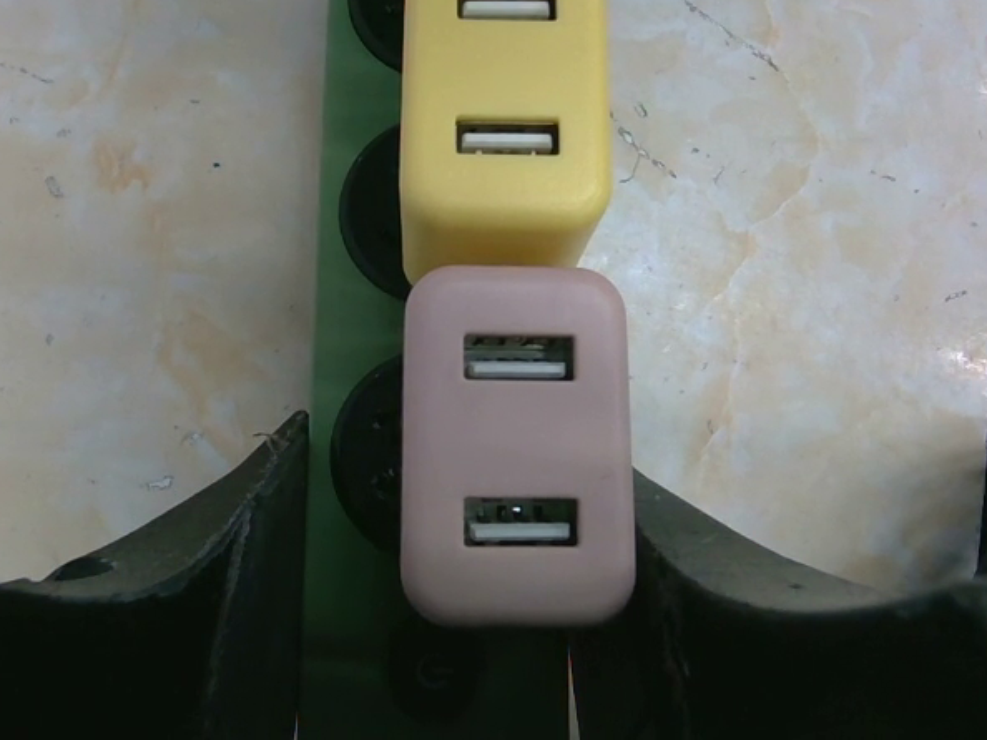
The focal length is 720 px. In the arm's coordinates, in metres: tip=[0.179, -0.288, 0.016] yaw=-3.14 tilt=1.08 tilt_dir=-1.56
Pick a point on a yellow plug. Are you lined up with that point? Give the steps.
Yellow plug: at (507, 167)
Spot straight below the gripper: (438, 433)
Offset right in the picture ≈ 0.009 m
Offset up in the picture ≈ 0.025 m
Picture right, in the arm's axes = (cos(yaw), sin(yaw)) = (cos(-3.14), sin(-3.14)) = (-1.000, -0.002)
Picture up, in the arm's axes = (-sin(yaw), cos(yaw)) = (0.002, -1.000)
Move = offset right × picture right + offset up × picture up = 0.009 × (-1.000, -0.002) + 0.025 × (0.002, -1.000) = (-0.009, -0.025) m
Target = tip + move = (0.179, -0.288) + (-0.009, -0.025) = (0.170, -0.313) m
Length of the move = √((-0.009)² + (-0.025)²) = 0.027 m
Lined up (within 0.02 m)? 0.027 ≥ 0.02, so no
